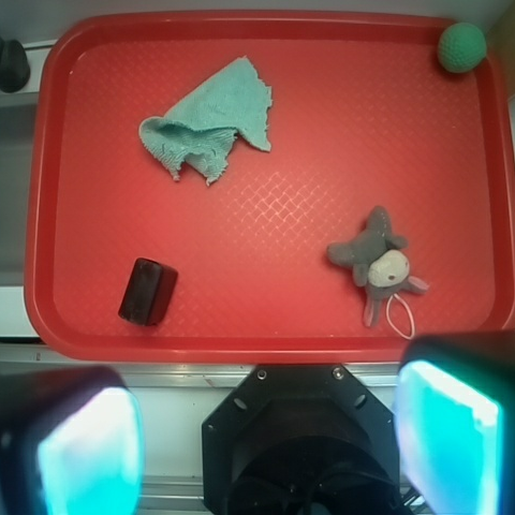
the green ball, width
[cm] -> 4.5
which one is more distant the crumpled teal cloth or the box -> crumpled teal cloth
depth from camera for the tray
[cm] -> 32.8
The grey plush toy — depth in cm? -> 28.2
